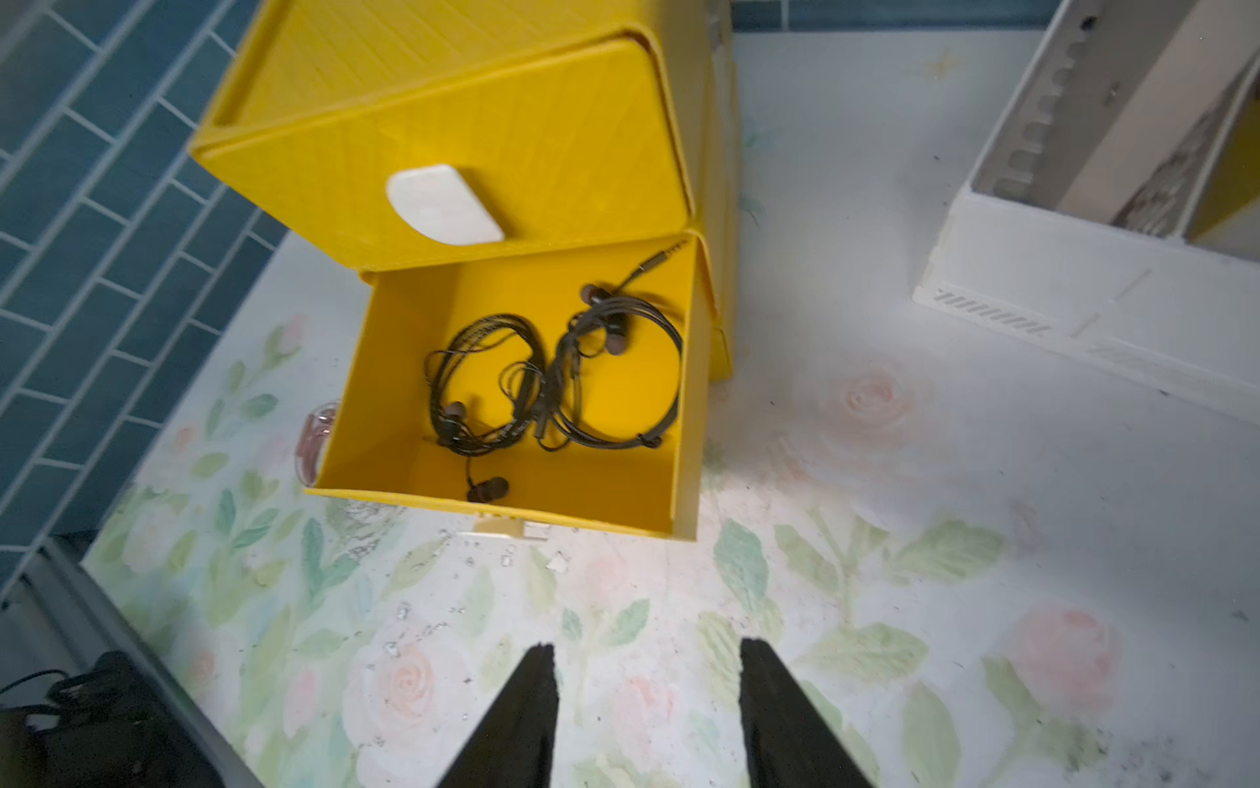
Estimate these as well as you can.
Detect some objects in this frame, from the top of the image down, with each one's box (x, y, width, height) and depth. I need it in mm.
- yellow drawer box: [192, 0, 536, 271]; 141 mm
- yellow drawer box: [311, 234, 402, 305]; 254 mm
- black wired earphones: [426, 241, 259, 262]; 248 mm

